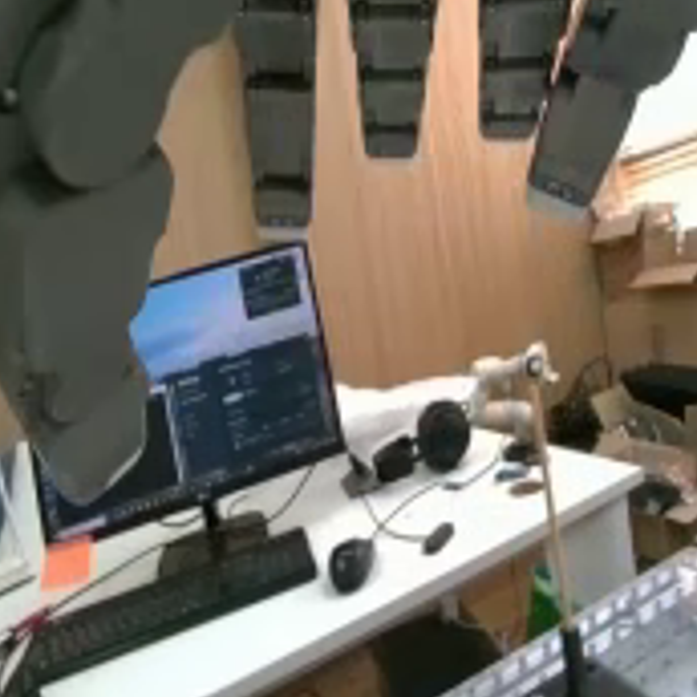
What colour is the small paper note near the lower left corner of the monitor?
Orange

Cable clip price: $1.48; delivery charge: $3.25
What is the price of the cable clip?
$1.48

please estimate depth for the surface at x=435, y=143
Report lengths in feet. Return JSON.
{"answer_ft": 10.0}

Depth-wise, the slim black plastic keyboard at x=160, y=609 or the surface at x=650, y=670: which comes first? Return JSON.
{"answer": "surface at x=650, y=670"}

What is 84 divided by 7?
84 divided by 7 is 12.

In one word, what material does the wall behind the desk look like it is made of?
Wood

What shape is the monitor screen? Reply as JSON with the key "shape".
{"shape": "rectangle"}

